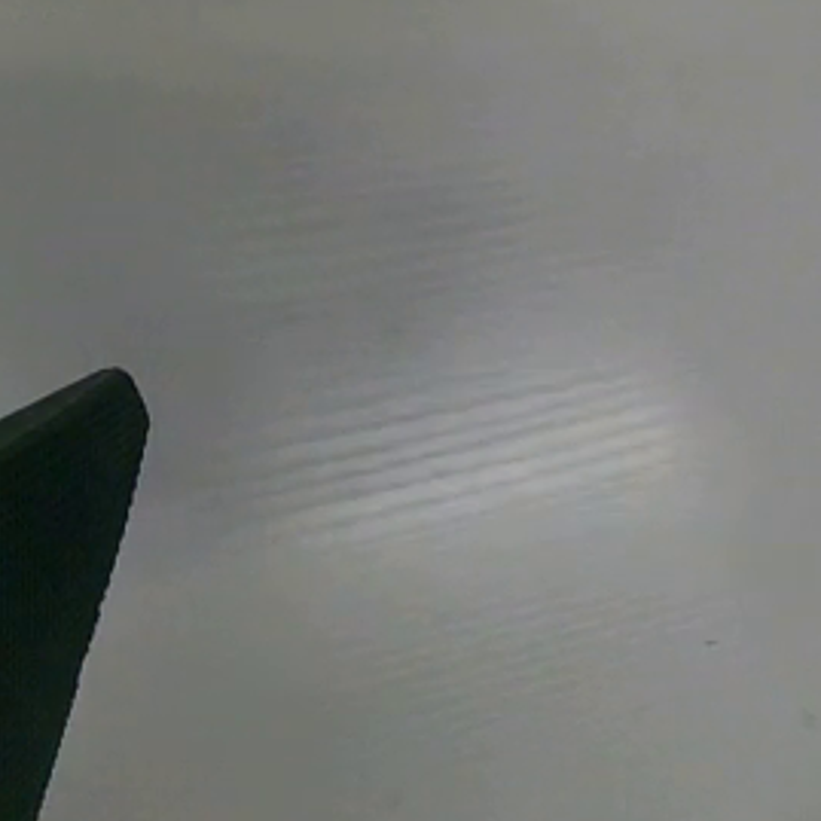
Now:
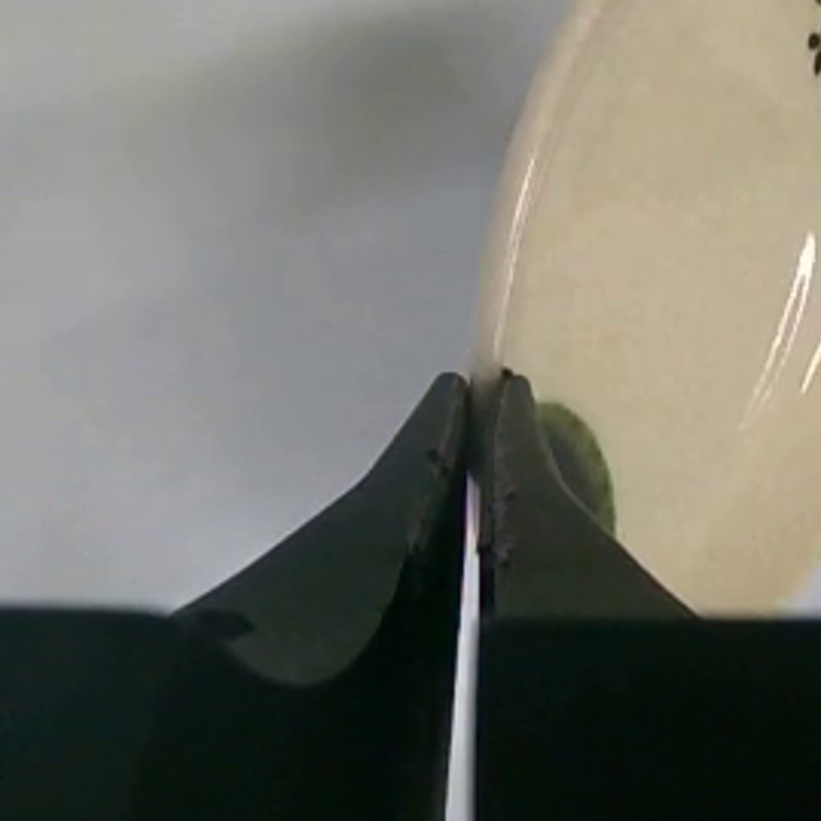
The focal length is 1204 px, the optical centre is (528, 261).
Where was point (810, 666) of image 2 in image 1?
on the gripper
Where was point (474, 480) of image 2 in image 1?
on the gripper
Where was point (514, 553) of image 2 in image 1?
on the gripper
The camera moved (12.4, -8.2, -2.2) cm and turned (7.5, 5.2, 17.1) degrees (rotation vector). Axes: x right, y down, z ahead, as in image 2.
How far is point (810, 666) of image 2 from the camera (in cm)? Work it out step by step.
In image 1: it moves with the camera, so can't triangulate
Depth by eye ≈ 3.3 cm
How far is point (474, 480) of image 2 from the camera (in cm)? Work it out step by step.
In image 1: it moves with the camera, so can't triangulate
Depth by eye ≈ 11.4 cm
